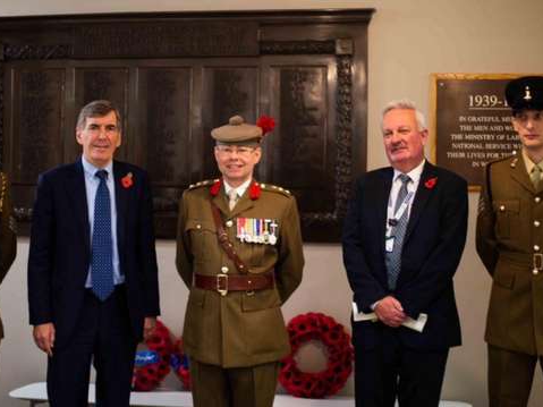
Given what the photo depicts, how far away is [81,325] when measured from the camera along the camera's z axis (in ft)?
8.99

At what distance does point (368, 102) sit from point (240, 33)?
0.85m

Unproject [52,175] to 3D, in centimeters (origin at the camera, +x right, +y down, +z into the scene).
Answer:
(-86, -11, 281)

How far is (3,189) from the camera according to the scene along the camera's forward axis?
3.13 m

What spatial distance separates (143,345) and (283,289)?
165 cm

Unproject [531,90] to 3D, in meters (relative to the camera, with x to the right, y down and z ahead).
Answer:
(1.04, -0.45, 2.92)

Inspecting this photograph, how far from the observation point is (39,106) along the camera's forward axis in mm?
4374

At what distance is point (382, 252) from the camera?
2.75m

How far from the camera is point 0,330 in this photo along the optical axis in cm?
305

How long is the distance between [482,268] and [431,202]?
1636mm

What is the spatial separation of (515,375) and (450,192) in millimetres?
804

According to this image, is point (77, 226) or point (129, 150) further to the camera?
point (129, 150)

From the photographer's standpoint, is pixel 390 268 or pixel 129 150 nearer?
pixel 390 268

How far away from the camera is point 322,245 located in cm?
424

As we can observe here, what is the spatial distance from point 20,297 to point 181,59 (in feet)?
5.85

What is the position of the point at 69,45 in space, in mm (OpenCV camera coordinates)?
(-1226, -957, 4342)

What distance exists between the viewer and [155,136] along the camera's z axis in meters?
4.28

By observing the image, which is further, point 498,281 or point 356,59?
point 356,59

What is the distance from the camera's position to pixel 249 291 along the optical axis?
8.99 ft

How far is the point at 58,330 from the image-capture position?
2736 millimetres

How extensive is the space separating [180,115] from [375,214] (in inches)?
72.6
